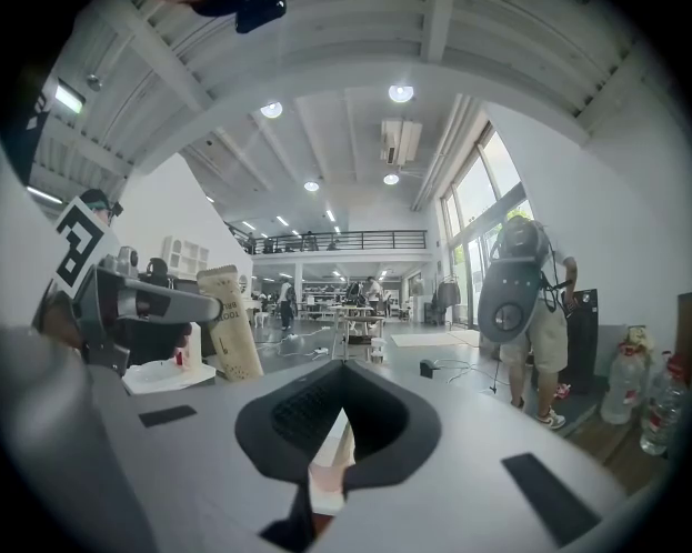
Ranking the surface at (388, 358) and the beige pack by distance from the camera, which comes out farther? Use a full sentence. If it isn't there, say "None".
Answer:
Between the surface at (388, 358) and the beige pack, the object deeper in the scene is the surface at (388, 358).
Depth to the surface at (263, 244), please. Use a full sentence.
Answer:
The camera is separated from the surface at (263, 244) by 6.52 metres.
